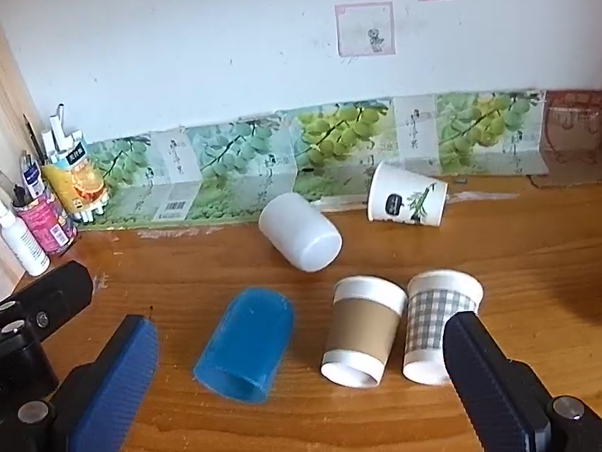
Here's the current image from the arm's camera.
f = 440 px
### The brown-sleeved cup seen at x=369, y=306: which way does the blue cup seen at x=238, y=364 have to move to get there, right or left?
Right

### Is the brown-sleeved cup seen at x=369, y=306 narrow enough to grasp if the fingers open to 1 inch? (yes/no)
No

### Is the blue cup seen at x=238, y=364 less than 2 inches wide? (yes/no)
No

